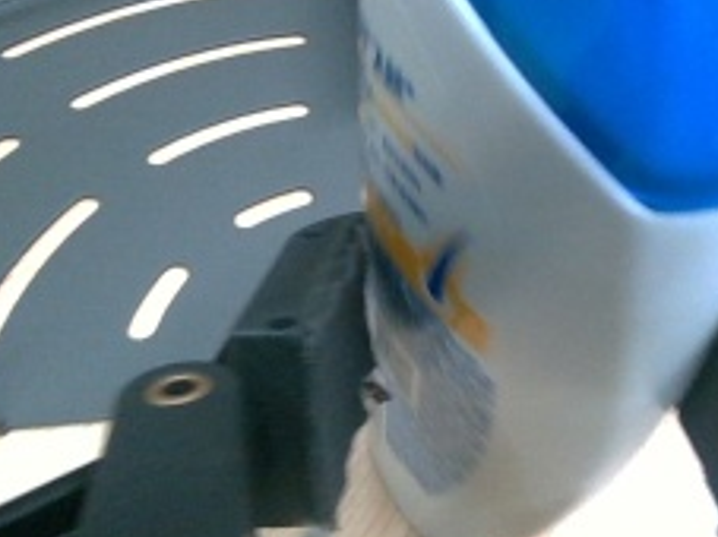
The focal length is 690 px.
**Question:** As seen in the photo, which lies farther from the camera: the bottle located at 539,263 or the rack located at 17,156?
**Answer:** rack

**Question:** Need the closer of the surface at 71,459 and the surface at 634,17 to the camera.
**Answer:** surface at 634,17

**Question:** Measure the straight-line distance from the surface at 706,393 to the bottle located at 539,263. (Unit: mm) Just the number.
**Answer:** 35

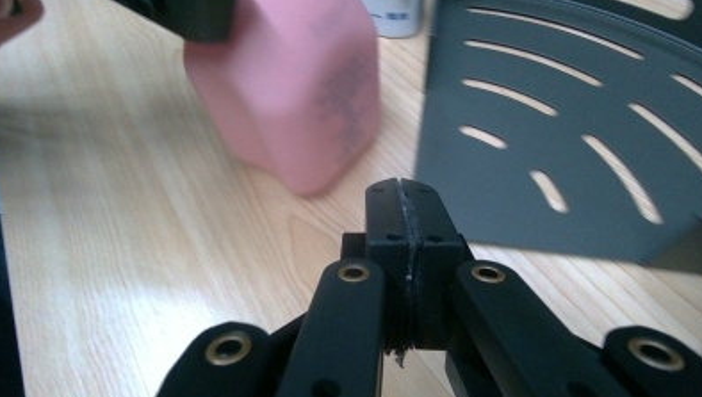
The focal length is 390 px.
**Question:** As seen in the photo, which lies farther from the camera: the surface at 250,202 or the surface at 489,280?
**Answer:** surface at 250,202

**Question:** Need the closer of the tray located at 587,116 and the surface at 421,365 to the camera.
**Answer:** surface at 421,365

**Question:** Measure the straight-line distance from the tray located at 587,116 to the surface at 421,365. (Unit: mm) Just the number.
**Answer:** 166

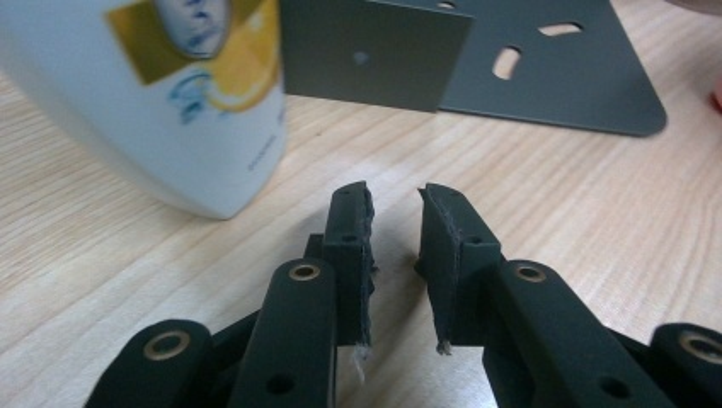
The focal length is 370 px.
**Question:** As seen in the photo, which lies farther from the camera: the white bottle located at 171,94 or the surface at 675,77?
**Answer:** surface at 675,77

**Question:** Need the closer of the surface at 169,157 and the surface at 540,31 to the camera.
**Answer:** surface at 169,157

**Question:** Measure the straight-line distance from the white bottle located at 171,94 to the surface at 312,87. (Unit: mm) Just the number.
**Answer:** 75

